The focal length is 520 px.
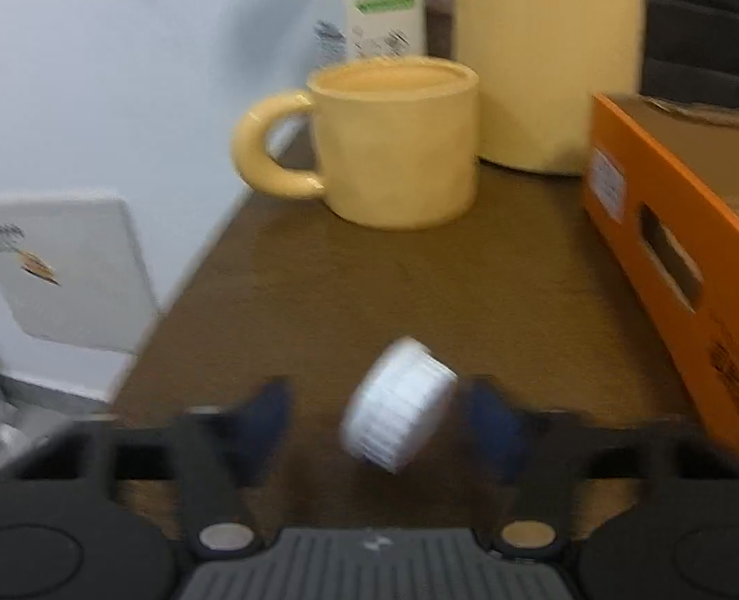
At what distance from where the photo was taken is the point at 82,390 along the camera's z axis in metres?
1.046

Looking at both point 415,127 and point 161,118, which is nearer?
point 415,127

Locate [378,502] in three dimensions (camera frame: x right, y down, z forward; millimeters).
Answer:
(3, 63, 153)

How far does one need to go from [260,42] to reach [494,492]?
1.835 ft

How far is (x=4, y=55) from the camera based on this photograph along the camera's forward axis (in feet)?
1.915

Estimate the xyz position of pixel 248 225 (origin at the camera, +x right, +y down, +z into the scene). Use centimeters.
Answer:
(-7.2, -4.3, 29.5)

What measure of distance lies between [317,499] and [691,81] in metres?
0.470

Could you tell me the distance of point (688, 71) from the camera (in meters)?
0.376

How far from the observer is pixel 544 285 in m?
0.232

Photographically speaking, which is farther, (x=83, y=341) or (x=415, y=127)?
(x=83, y=341)

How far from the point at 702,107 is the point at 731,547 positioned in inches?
11.48

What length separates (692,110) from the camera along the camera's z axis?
24.7cm

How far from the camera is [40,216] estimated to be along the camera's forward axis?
751 mm

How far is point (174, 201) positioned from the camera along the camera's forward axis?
0.697m

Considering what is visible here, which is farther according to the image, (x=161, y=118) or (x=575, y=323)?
(x=161, y=118)

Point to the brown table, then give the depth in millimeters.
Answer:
(383, 296), 236 millimeters

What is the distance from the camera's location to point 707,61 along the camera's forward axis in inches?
14.37

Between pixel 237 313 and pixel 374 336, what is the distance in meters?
0.065
